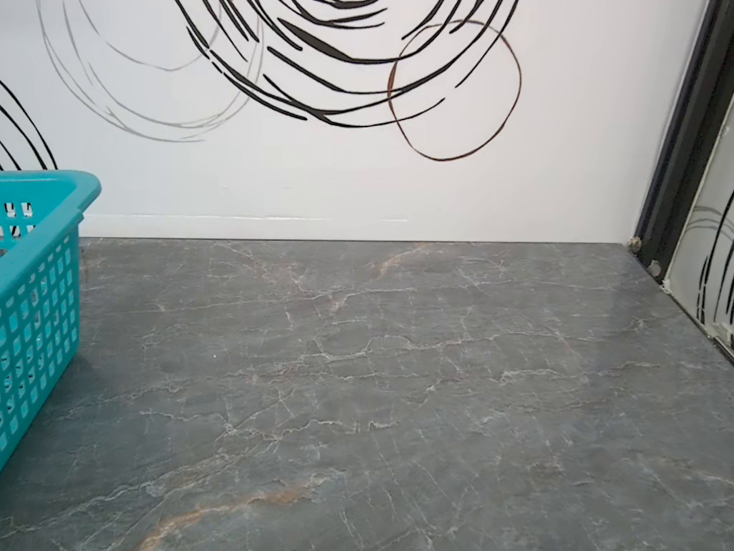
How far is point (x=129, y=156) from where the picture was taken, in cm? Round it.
49 cm
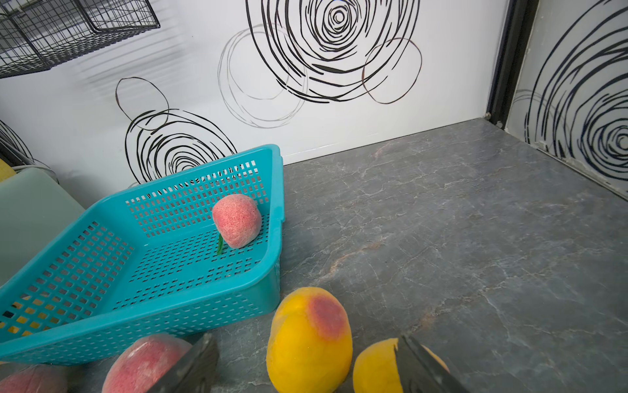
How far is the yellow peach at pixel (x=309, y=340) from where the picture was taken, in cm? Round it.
16 cm
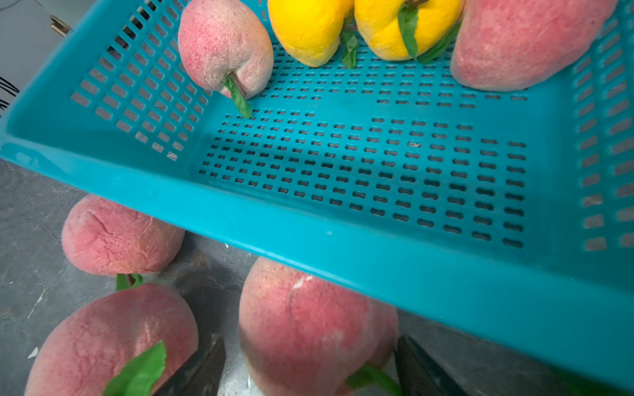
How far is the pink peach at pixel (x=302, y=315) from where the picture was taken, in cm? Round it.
8 cm
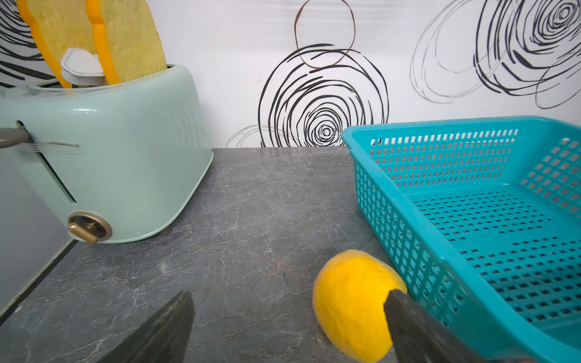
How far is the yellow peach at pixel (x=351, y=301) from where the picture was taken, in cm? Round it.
14 cm
